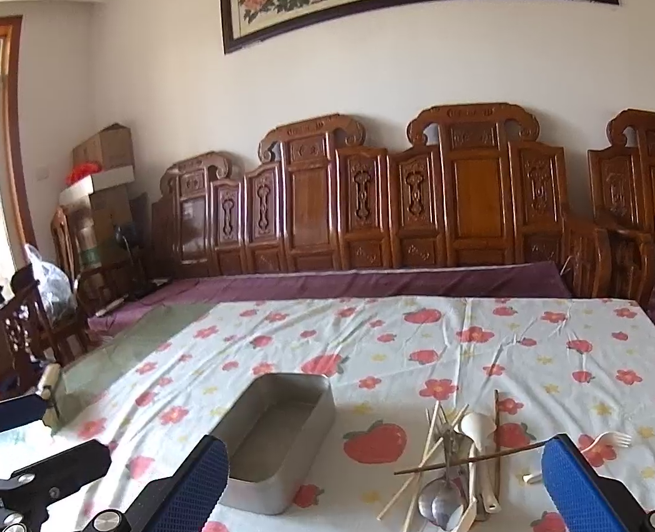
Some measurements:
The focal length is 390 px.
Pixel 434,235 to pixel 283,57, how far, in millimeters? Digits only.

1085

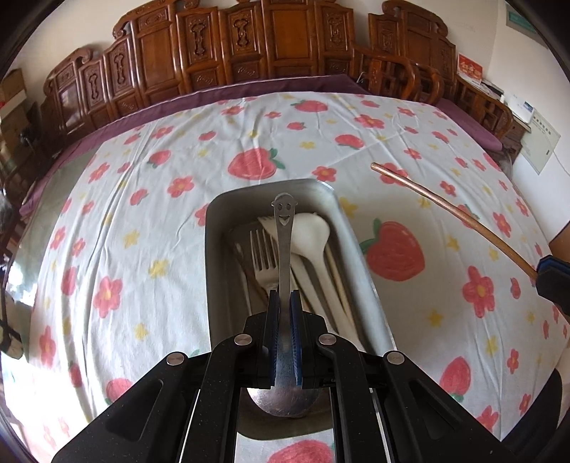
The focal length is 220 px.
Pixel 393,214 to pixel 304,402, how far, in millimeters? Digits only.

233

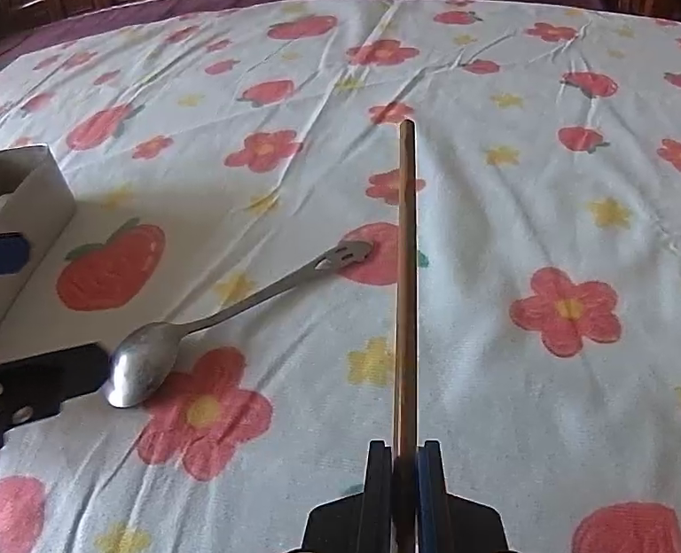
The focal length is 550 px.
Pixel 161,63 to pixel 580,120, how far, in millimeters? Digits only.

448

